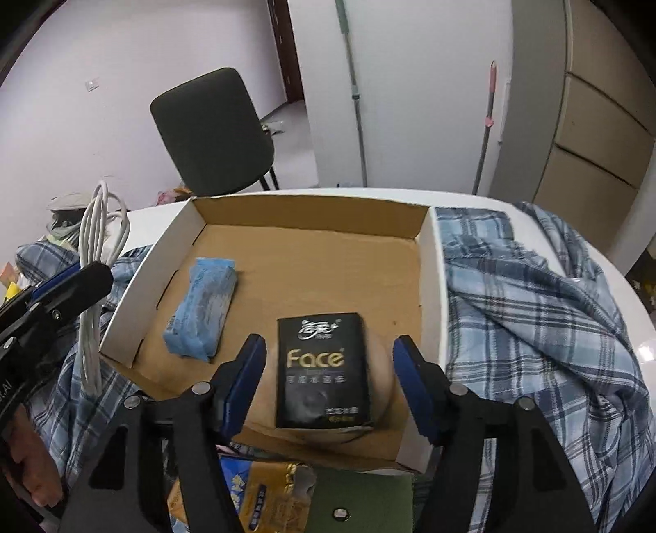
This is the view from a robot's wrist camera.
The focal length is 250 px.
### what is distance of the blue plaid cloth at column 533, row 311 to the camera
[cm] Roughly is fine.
Depth: 14 cm.

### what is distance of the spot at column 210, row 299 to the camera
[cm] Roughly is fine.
Depth: 18 cm.

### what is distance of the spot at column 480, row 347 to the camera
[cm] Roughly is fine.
Depth: 15 cm.

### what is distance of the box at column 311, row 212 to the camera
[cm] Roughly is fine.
Depth: 22 cm.

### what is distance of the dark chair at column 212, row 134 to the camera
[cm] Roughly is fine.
Depth: 75 cm.

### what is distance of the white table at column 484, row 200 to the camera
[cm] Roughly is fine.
Depth: 26 cm.

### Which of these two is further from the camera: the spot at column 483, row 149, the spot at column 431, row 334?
That would be the spot at column 483, row 149.

